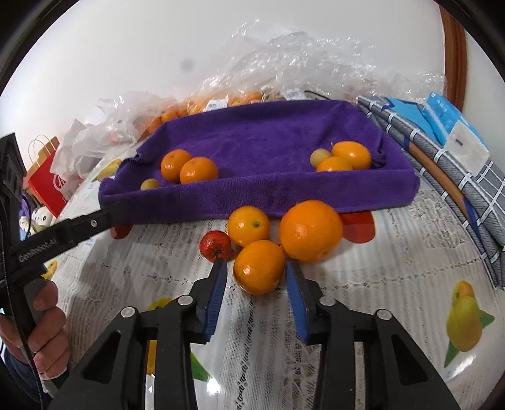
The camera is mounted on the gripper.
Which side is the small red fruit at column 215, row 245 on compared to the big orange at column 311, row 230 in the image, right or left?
left
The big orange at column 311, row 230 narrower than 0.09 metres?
Yes.
